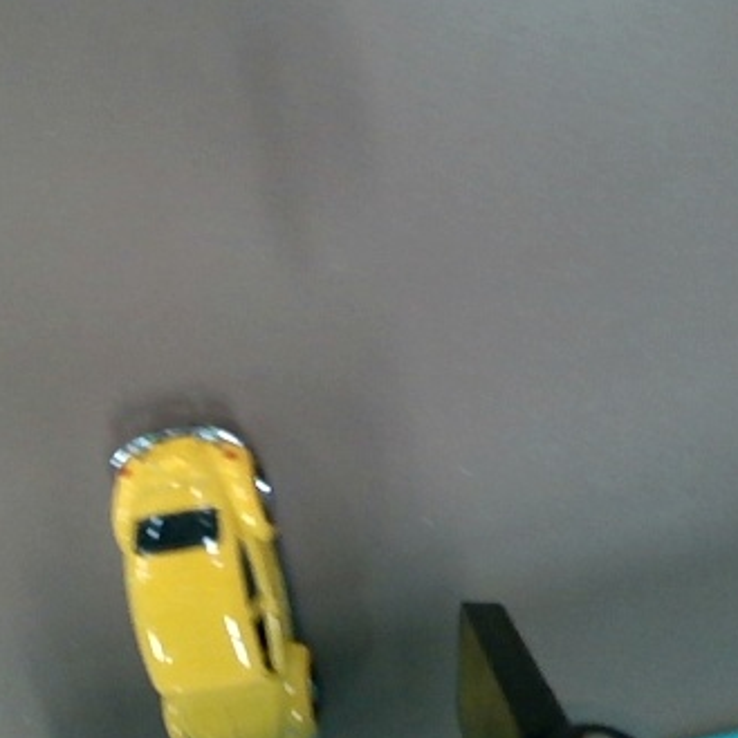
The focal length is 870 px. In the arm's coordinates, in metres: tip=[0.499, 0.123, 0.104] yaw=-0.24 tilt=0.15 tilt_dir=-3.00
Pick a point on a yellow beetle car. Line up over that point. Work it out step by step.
Yellow beetle car: pixel (209, 593)
Going straight down, the gripper lands at: (279, 442)
Error right in the image ≈ -0.017 m
Error up in the image ≈ -0.036 m
Image right, in the arm's axes = (cos(yaw), sin(yaw)) = (cos(-0.24), sin(-0.24)) = (0.971, -0.238)
Image up, in the arm's axes = (-sin(yaw), cos(yaw)) = (0.238, 0.971)
Move = error right * image right + error up * image up = -0.017 * (0.971, -0.238) + (-0.036) * (0.238, 0.971) = (-0.025, -0.031) m
New position = tip + move = (0.499, 0.123) + (-0.025, -0.031) = (0.474, 0.092) m
Length of the move = sqrt((-0.025)^2 + (-0.031)^2) = 0.040 m
Lined up already (within 0.02 m)? 0.040 >= 0.02, so no
